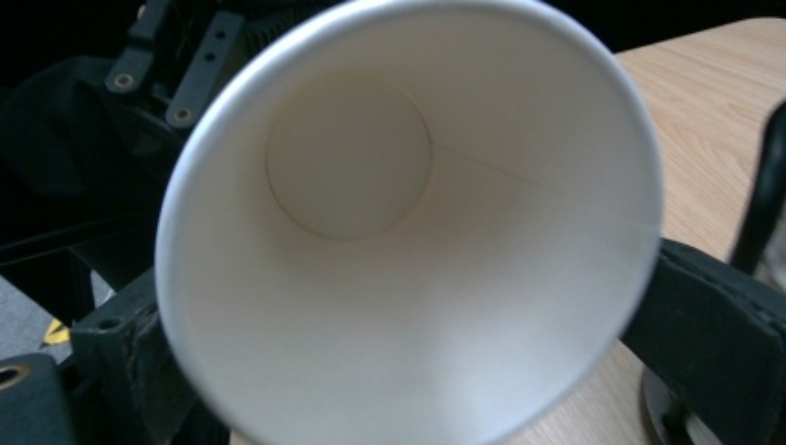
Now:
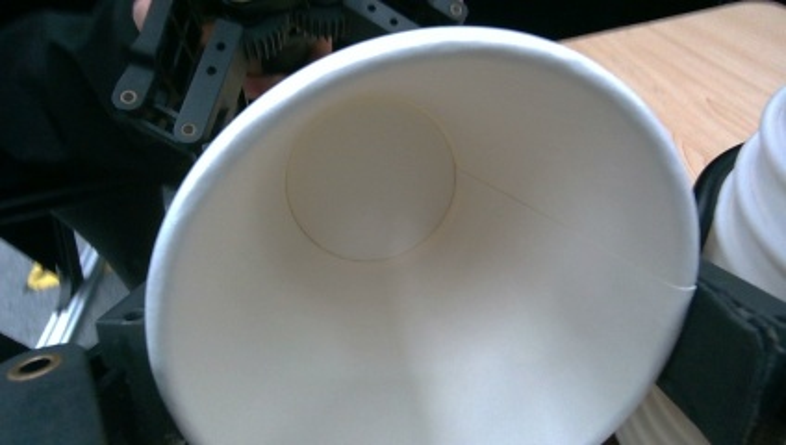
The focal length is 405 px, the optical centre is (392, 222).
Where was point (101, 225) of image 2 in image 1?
[117, 261]
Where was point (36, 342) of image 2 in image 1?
hidden
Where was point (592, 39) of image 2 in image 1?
hidden
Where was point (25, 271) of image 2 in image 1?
[42, 329]
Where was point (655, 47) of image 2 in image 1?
[666, 63]
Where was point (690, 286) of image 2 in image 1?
moved
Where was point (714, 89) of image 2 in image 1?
[735, 95]
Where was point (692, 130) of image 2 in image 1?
[719, 134]
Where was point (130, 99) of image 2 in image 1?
moved
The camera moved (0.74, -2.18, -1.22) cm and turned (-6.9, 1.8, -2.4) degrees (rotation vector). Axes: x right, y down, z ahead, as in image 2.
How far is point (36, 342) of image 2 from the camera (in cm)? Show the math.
Same point in image 1: hidden, so can't triangulate
Depth ≈ 97.6 cm
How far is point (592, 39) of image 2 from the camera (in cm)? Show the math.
Same point in image 1: hidden, so can't triangulate
Depth ≈ 45.9 cm
